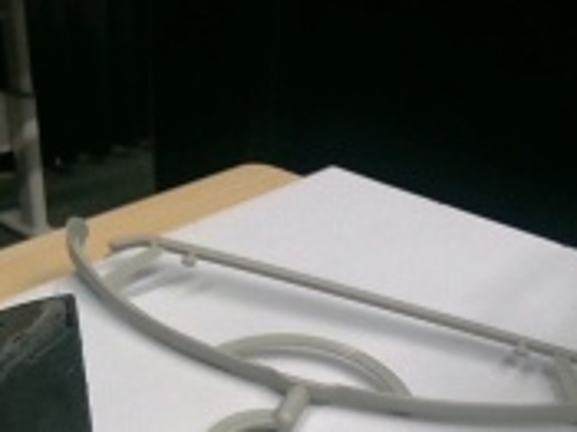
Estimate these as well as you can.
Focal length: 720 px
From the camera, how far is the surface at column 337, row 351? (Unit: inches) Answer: That's 18 in.
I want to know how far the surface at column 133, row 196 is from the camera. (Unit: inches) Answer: Close to 91 in.
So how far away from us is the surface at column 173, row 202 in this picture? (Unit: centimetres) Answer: 68 cm.
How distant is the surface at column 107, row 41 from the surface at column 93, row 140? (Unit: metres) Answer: approx 0.33 m
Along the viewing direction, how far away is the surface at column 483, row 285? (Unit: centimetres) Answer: That's 54 cm.
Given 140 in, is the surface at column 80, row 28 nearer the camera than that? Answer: Yes.
